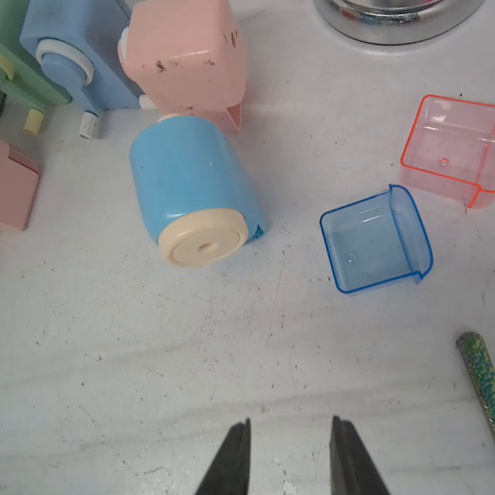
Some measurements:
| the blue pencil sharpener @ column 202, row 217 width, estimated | 6.1 cm |
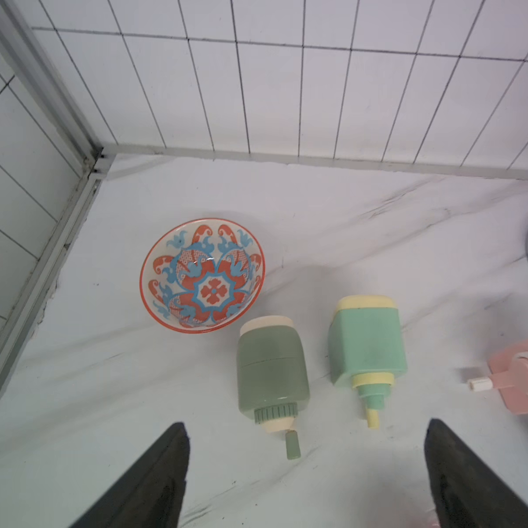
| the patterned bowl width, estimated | 11.9 cm |
